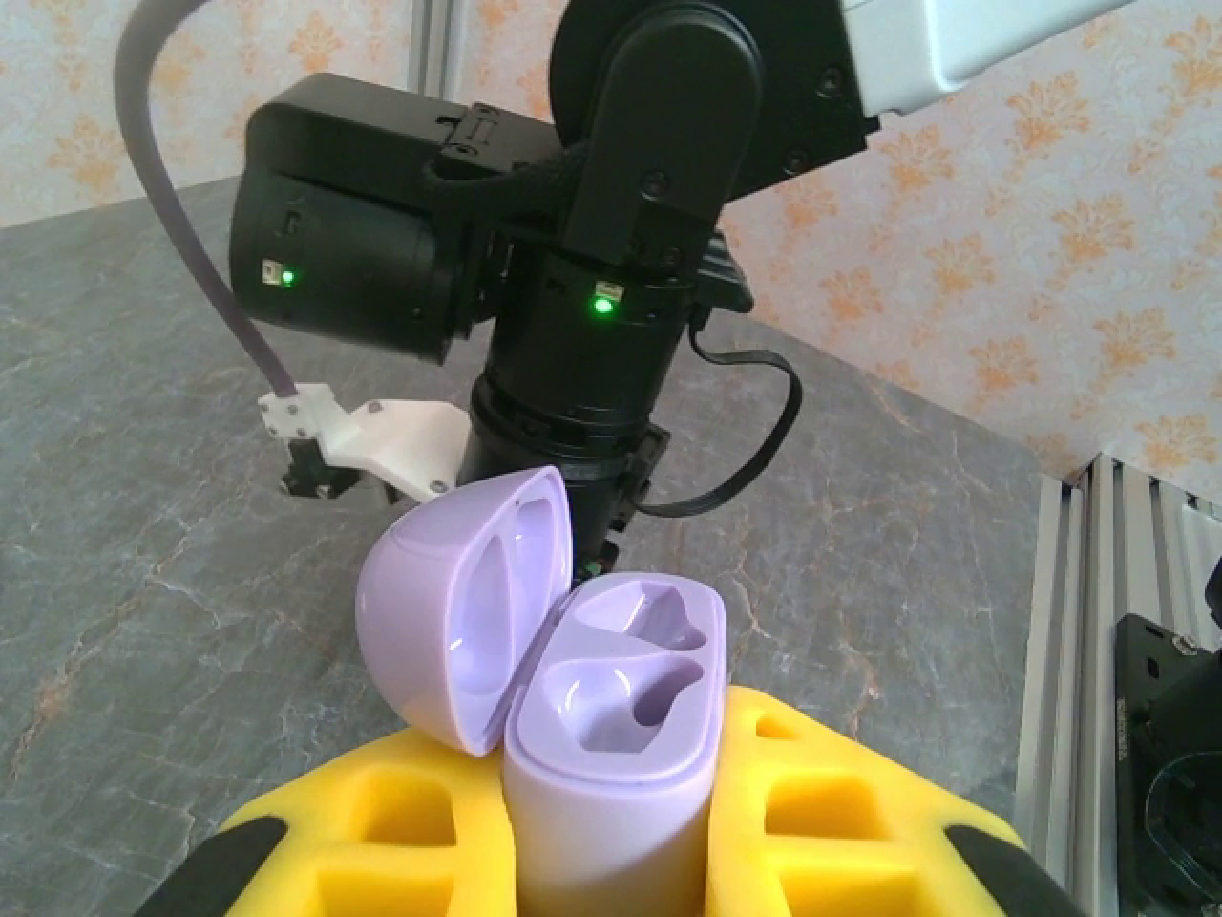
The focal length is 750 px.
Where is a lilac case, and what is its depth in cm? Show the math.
Pixel: (600, 679)
Edges: (382, 692), (724, 692)
Size in pixels = 724 - 382 = 342 px
Physical size ~ 3.3 cm
Depth = focal length * physical size / size in pixels = 750 * 3.3 / 342 = 7.2 cm
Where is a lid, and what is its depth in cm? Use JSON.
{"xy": [461, 587], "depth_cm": 6.8}
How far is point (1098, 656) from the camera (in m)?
0.441
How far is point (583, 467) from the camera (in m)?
0.234
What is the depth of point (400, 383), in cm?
48.1
